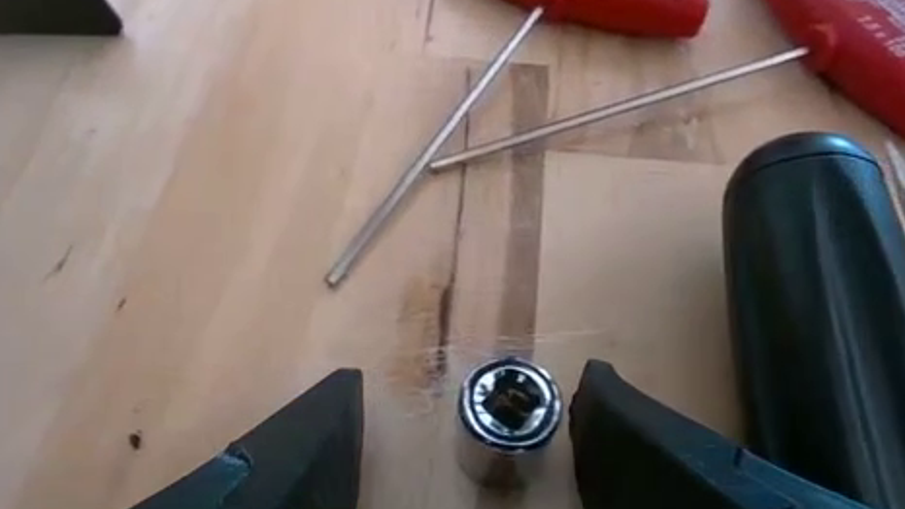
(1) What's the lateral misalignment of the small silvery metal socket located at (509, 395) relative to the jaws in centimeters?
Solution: 0.4 centimetres right.
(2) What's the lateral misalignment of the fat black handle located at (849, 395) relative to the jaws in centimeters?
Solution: 5.0 centimetres right.
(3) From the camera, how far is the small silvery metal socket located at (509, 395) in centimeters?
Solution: 9.5 centimetres.
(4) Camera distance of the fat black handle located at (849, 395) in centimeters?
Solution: 8.7 centimetres.
